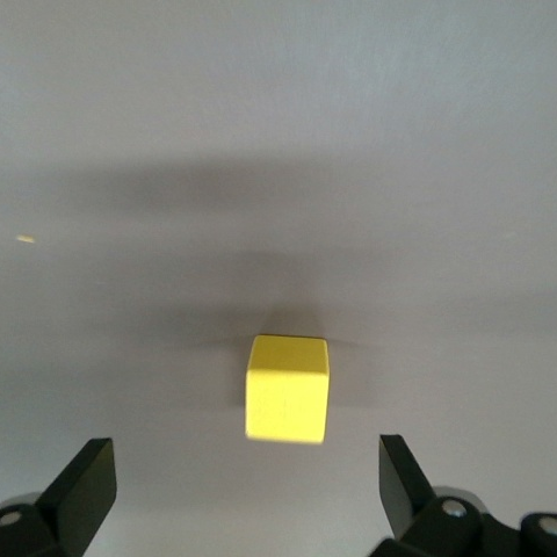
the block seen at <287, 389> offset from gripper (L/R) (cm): right 1.8
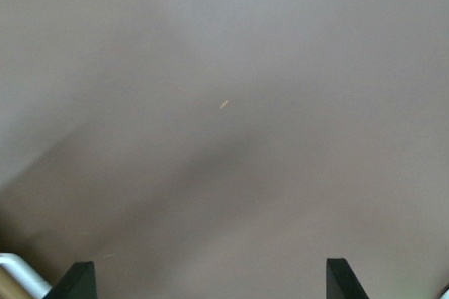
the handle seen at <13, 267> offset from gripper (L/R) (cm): left 26.8
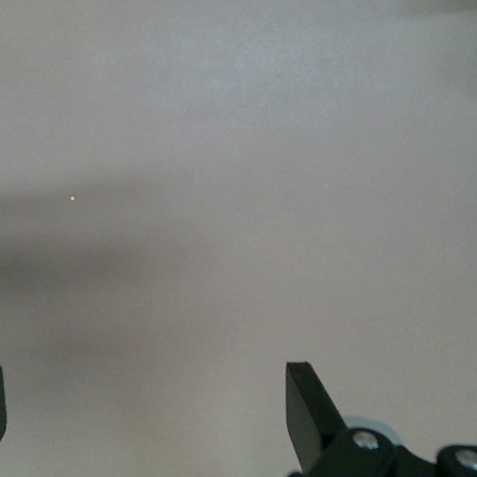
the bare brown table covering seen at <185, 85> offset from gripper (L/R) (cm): right 2.5
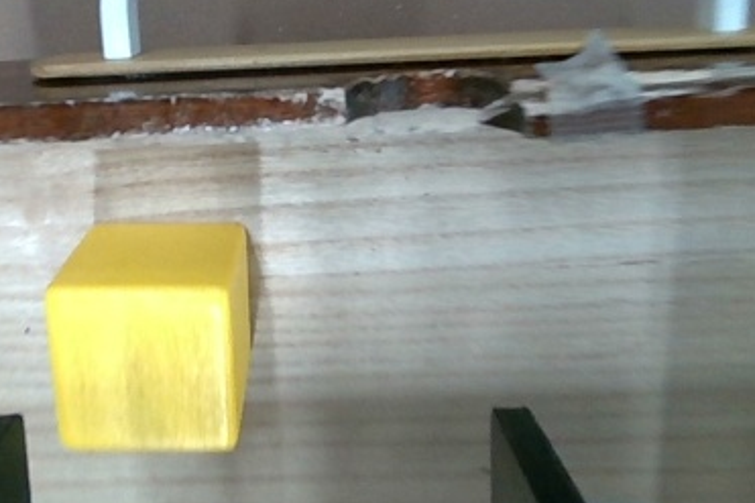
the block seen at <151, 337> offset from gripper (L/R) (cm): left 2.8
